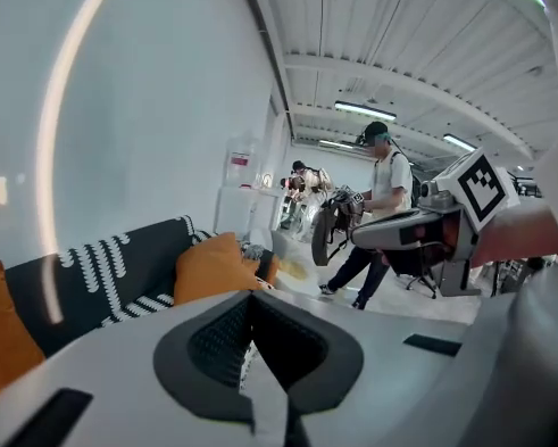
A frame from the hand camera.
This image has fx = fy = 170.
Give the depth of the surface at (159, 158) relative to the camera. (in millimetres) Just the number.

688

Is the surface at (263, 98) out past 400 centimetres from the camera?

No.

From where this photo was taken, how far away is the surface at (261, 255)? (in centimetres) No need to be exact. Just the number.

100

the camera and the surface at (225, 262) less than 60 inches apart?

Yes.

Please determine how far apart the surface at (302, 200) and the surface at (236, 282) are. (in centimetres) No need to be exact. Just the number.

253

